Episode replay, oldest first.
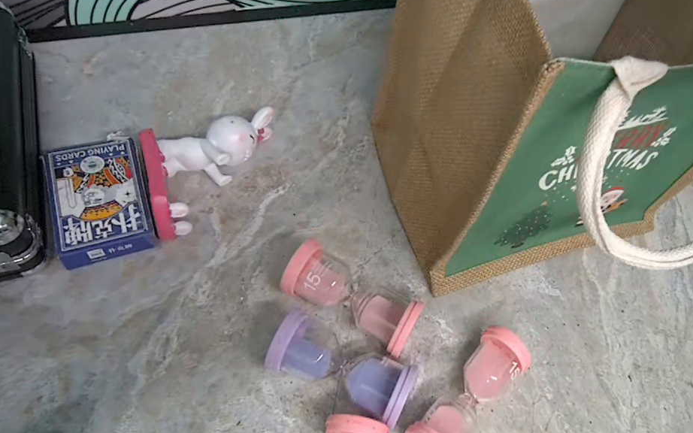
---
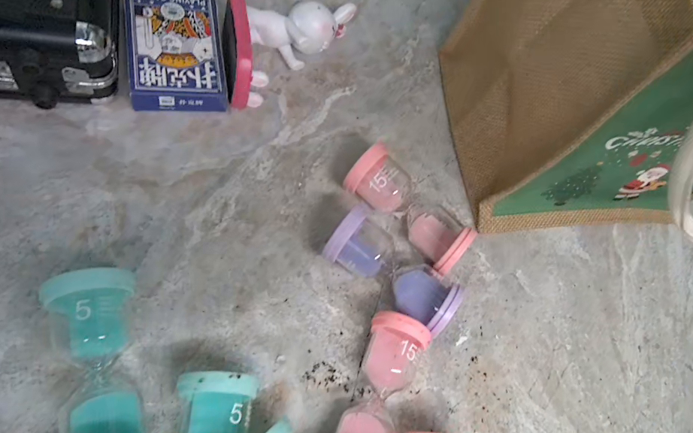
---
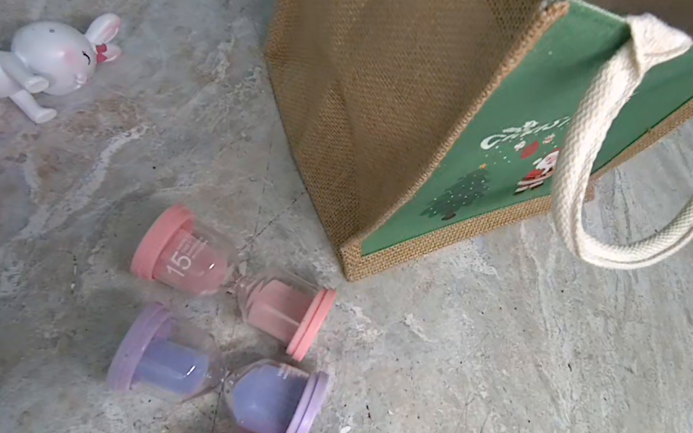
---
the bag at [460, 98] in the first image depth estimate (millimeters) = 315
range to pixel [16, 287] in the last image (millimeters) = 315
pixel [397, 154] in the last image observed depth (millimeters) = 268
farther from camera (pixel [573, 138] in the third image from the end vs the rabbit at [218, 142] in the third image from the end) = rabbit at [218, 142] in the third image from the end
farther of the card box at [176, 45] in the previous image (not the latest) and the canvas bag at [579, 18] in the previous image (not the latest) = card box
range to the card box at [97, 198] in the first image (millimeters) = 431
